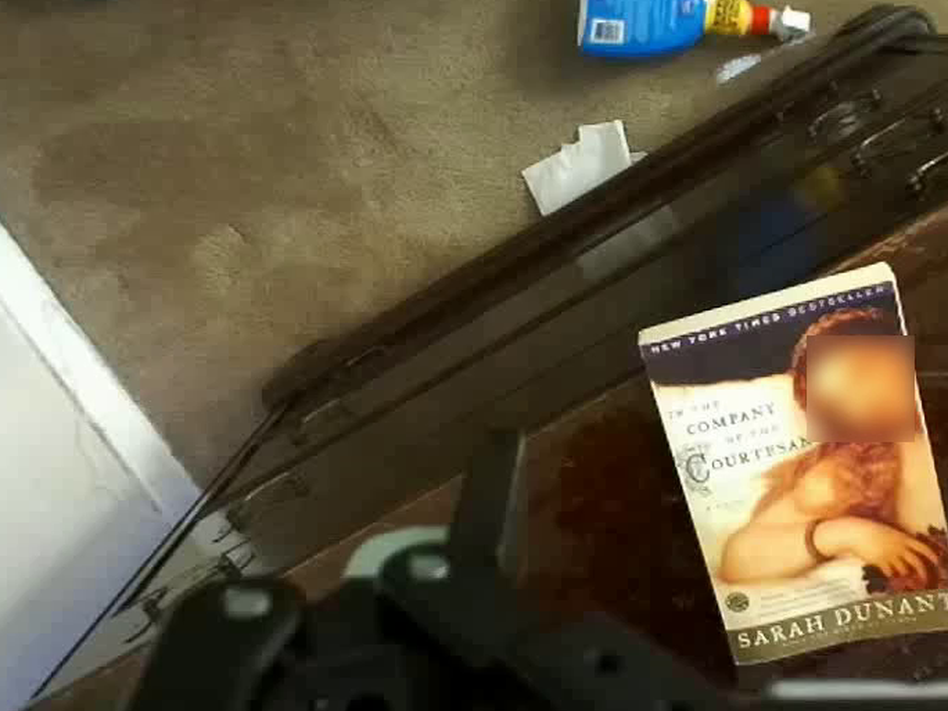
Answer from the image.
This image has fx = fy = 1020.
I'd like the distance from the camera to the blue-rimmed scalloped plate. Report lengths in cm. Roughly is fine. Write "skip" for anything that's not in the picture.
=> skip
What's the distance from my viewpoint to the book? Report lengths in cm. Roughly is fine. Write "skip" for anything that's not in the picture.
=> I'd estimate 59 centimeters.
